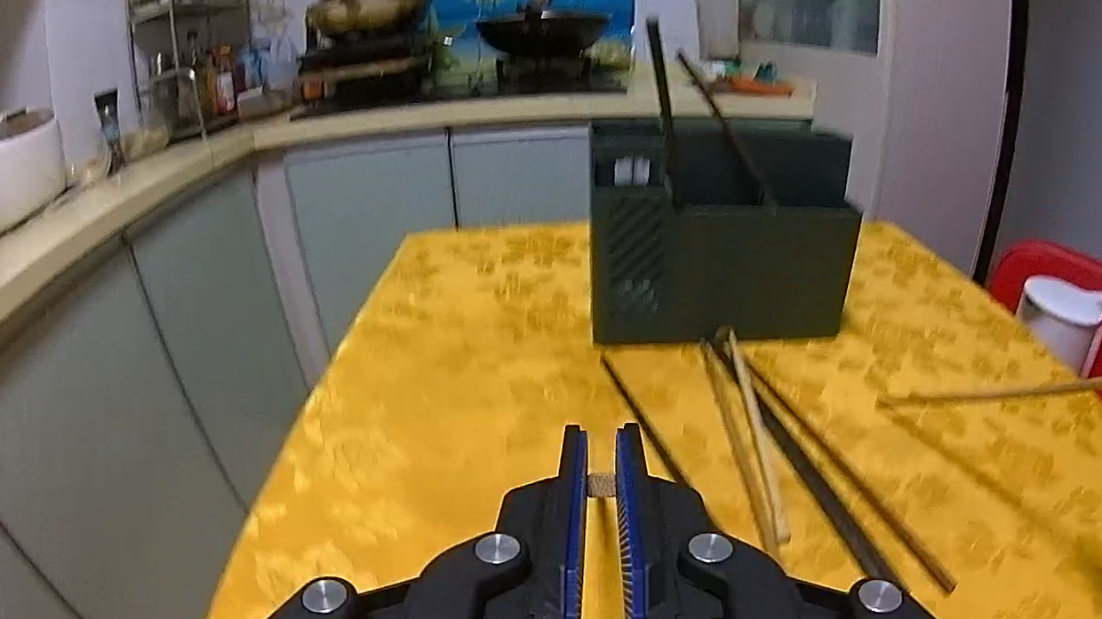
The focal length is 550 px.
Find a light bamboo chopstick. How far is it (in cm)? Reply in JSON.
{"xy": [739, 367], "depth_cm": 38.4}
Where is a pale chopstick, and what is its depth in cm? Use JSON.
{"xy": [928, 400], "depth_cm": 35.3}
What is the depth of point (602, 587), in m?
0.239
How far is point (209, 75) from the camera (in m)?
1.055
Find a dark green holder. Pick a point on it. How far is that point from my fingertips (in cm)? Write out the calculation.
Where the fingertips would meet: pixel (592, 453), depth ≈ 13.1 cm
Dark green holder: pixel (671, 275), depth ≈ 39.9 cm
Forward = object depth − fingertip depth = 39.9 − 13.1 = 26.8 cm
Right of the fingertips ≈ 5.7 cm
Down from the fingertips ≈ -6.0 cm
Distance = √(forward² + right² + down²) = √(26.8² + 5.7² + (-6.0)²) = 28.0 cm
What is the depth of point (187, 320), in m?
0.737
